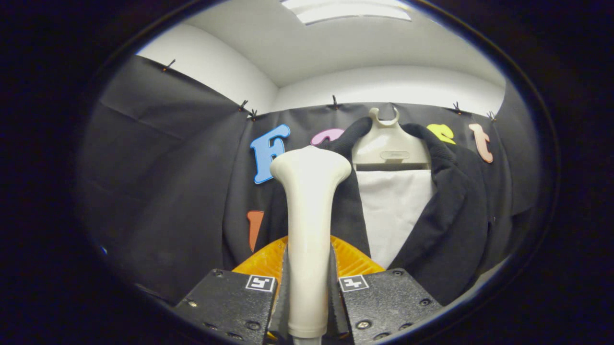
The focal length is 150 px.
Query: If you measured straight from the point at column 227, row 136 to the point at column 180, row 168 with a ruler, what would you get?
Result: 36.2 cm or so.
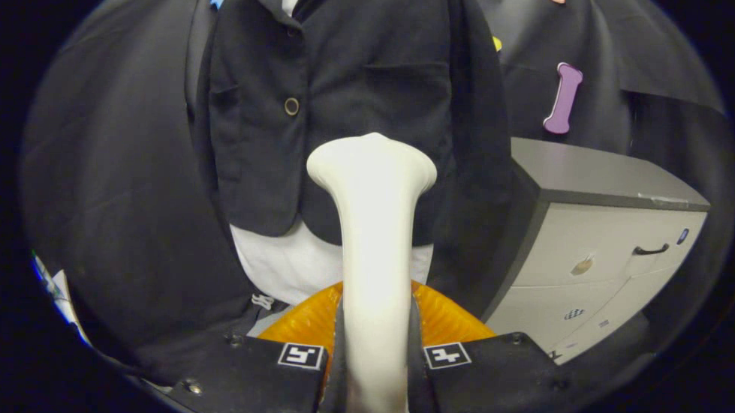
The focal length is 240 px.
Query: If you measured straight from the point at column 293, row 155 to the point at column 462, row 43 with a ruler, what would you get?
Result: 26.7 cm or so.
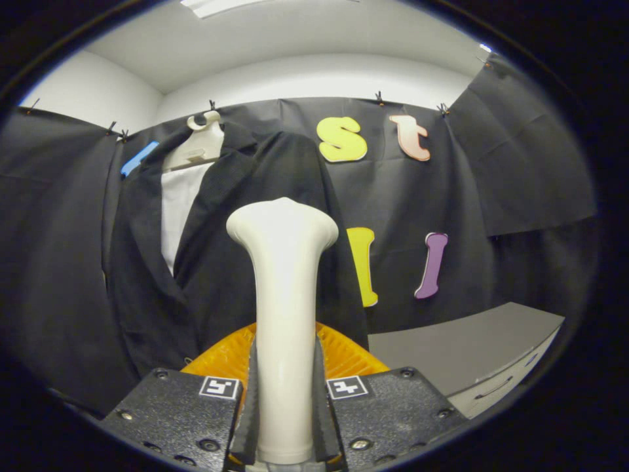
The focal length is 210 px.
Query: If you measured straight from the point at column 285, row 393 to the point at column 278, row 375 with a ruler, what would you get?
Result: 1.3 cm or so.
